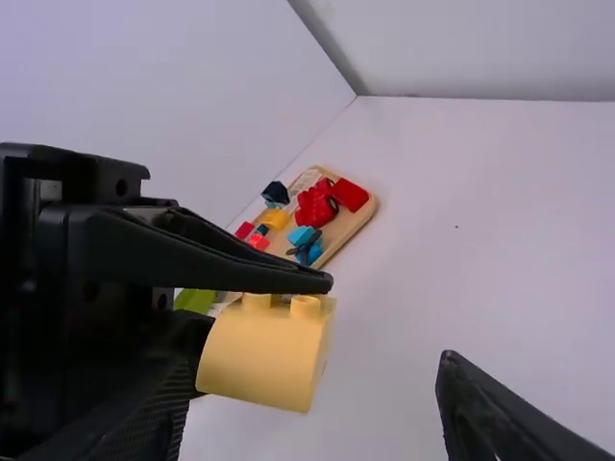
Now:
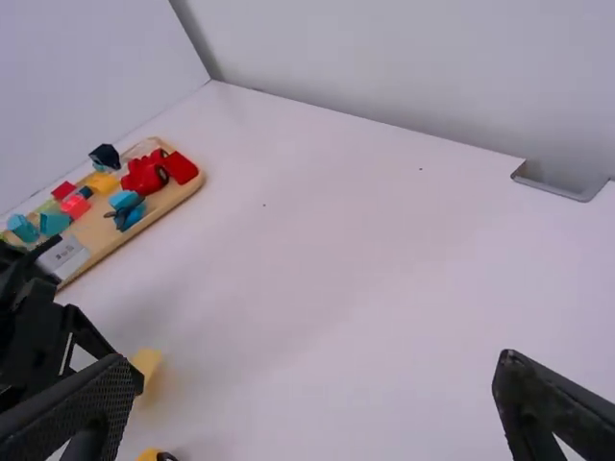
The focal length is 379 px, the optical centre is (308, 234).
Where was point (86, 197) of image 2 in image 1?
[263, 234]
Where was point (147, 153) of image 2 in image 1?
[312, 183]
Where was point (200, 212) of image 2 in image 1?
[380, 240]
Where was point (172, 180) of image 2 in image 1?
[343, 208]
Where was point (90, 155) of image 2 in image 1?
[263, 194]
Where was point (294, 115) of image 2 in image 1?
[464, 115]
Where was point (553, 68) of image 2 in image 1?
out of view
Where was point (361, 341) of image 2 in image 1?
out of view
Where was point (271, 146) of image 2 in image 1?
[445, 155]
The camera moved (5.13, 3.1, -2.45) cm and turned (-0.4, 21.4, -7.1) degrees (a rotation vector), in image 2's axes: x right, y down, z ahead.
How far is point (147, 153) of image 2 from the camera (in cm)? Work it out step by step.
Match in image 1: (312, 183)
Lens distortion: small
With the camera's turn undone = (312, 183) rotated by (0.4, -21.4, 7.1) degrees = (172, 169)
Disparity in x = 172 - 147 = 25 px
Pixels from centre = 172 - 308 = -136 px
Depth = (focal length * move right - pixels from centre * move ahead) / disparity = (379 * 5.13 - (-136) * (-2.45)) / 25 = (1944.27 - 333.2) / 25 = 1611.07 / 25 = 64.4 cm
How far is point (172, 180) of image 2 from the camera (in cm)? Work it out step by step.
Match in image 1: (343, 208)
Lens distortion: small
With the camera's turn undone = (343, 208) rotated by (0.4, -21.4, 7.1) degrees = (202, 200)
Disparity in x = 202 - 172 = 30 px
Pixels from centre = 202 - 308 = -106 px
Depth = (focal length * move right - pixels from centre * move ahead) / disparity = (379 * 5.13 - (-106) * (-2.45)) / 30 = (1944.27 - 259.7) / 30 = 1684.57 / 30 = 56.2 cm
